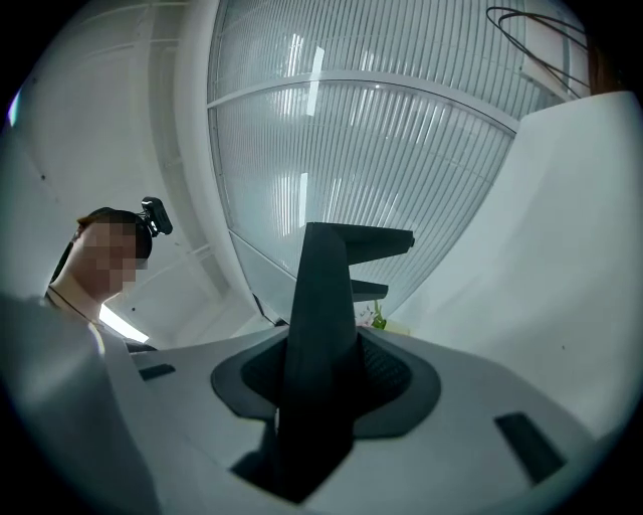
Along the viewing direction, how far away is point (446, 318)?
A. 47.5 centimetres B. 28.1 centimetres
B

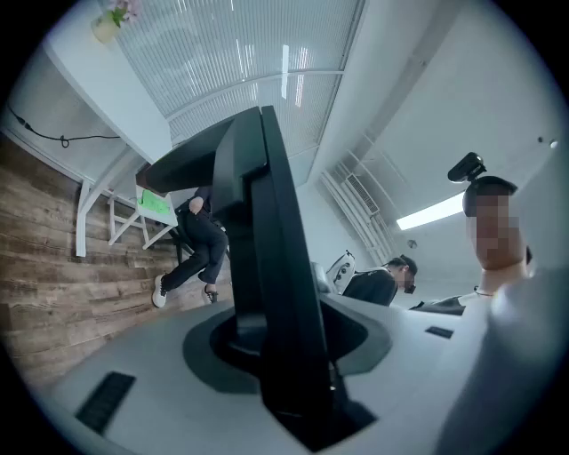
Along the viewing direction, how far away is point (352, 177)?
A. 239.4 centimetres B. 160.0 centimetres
A

